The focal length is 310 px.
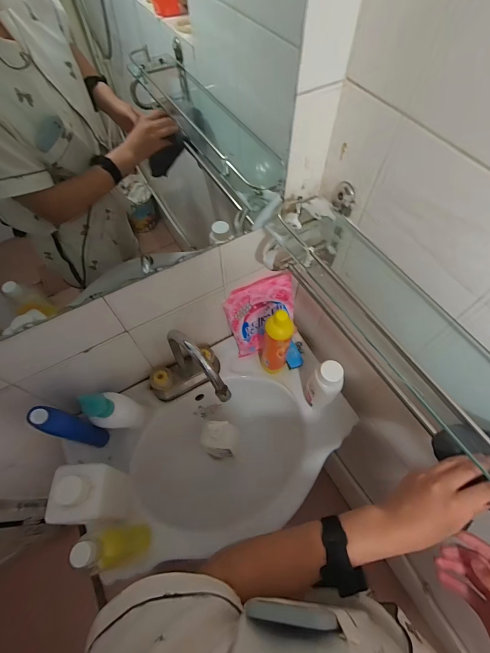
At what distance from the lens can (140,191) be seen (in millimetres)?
1952

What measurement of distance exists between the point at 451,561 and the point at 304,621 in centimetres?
23.5

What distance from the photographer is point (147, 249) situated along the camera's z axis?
2.03 m

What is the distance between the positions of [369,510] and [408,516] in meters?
0.05

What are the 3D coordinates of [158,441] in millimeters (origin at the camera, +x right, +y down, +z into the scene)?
(-206, 275, 746)

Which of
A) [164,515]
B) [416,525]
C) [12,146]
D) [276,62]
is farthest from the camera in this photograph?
[164,515]

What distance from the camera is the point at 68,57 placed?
2.259ft

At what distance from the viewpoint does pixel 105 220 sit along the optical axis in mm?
909

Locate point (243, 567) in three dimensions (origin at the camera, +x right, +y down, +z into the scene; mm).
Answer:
(-2, 273, 353)

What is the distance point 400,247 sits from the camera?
0.45 m

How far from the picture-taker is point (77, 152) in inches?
27.88

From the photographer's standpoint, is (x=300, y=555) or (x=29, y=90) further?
(x=29, y=90)

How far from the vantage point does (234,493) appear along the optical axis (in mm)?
799

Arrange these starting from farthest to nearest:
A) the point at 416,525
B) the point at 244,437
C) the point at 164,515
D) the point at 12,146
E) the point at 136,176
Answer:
the point at 136,176, the point at 244,437, the point at 164,515, the point at 12,146, the point at 416,525

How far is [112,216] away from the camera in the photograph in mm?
936

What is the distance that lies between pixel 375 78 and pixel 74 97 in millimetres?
667

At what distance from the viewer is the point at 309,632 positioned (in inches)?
10.17

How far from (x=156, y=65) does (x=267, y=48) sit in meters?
0.44

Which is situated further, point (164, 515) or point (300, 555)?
point (164, 515)

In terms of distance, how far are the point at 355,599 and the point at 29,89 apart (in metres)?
0.97

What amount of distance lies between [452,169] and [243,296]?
1.363 feet

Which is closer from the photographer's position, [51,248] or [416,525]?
[416,525]

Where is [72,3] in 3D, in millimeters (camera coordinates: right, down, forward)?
(-808, -1511, 1459)
